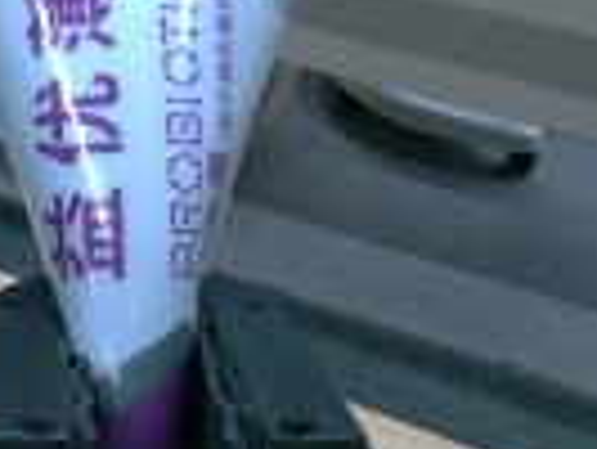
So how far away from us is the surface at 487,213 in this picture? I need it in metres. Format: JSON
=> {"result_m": 1.79}
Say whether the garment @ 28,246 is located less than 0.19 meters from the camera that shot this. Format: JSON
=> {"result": null}
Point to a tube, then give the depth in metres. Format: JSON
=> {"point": [123, 136], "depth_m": 0.09}
